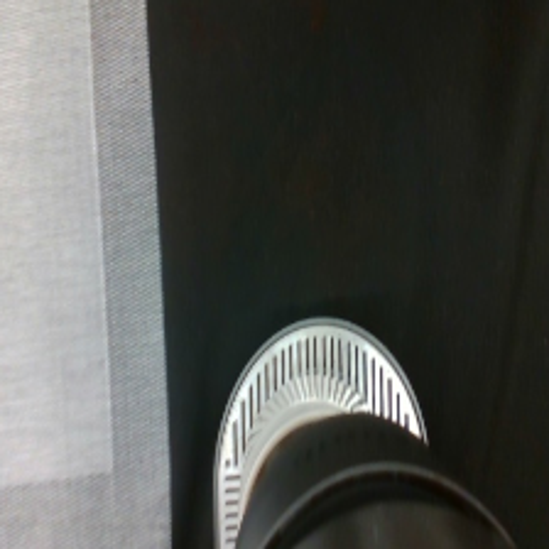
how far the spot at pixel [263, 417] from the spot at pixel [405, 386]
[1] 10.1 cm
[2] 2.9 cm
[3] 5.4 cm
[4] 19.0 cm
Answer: 1
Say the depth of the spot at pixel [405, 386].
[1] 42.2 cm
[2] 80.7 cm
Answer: 1
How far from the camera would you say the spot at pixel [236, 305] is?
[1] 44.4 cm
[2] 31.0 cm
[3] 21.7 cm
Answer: 1
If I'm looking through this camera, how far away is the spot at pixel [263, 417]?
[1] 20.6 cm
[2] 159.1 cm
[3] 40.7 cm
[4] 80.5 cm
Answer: 3
